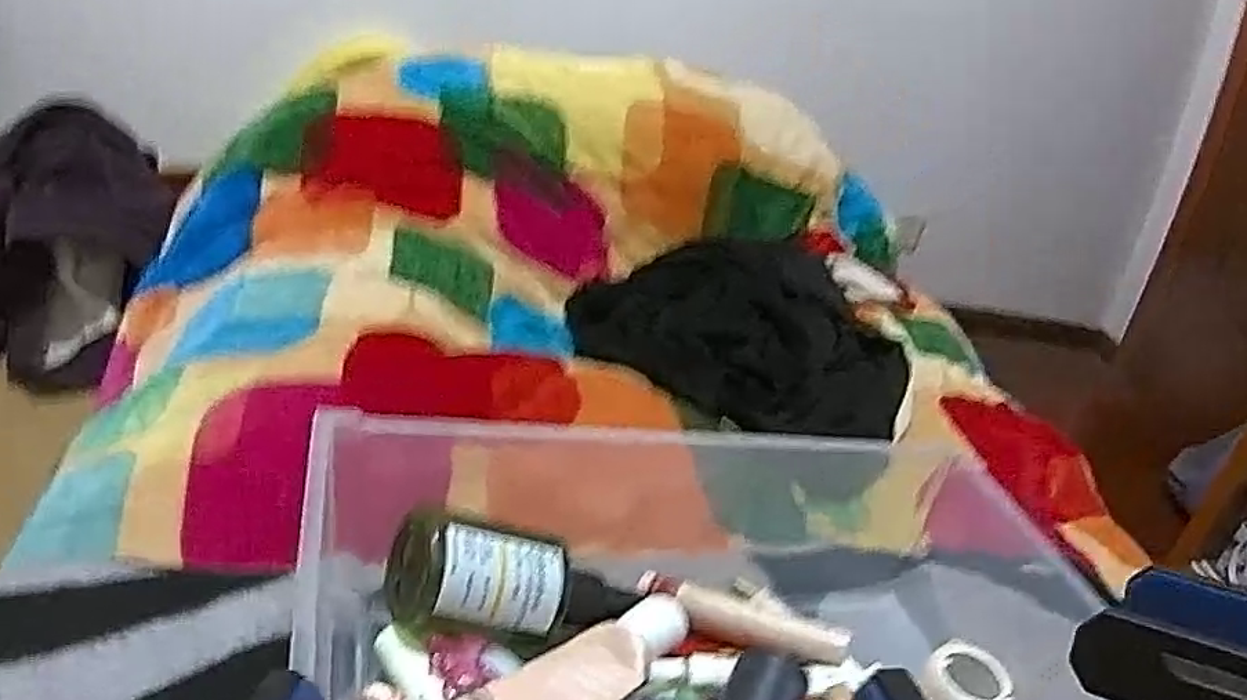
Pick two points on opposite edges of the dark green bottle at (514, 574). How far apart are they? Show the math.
Physical size ≈ 3.4 cm
Edges: (498, 633), (526, 531)
Size in the image = √((526 − 498)² + (633 − 531)²) = 106 px
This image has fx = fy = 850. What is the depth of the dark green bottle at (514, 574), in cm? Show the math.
Distance = focal length × physical size ÷ size in the image = 850 × 3.4 ÷ 106 = 27.3 cm
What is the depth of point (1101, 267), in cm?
217.5
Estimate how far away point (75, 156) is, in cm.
76.3
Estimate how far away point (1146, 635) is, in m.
0.142
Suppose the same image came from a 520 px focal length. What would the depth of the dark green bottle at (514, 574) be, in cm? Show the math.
Distance = focal length × physical size ÷ size in the image = 520 × 3.4 ÷ 106 = 16.7 cm
